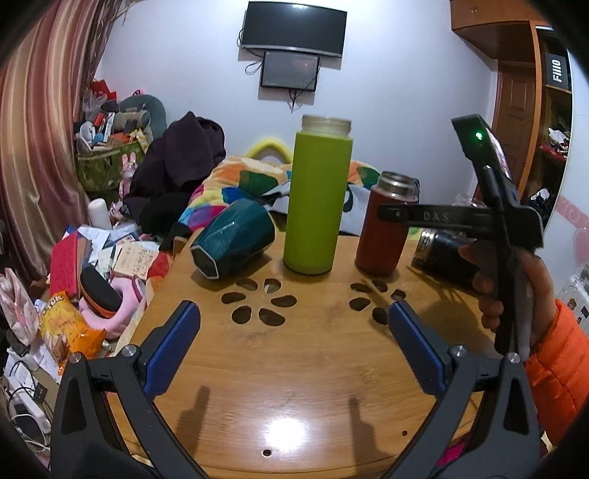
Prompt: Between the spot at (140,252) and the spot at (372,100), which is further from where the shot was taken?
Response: spot at (372,100)

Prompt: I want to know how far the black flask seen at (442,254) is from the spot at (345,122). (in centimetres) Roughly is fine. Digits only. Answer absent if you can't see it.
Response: 22

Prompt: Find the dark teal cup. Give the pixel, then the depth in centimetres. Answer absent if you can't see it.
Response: (232,240), 23 cm

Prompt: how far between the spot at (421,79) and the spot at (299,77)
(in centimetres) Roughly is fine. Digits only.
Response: 109

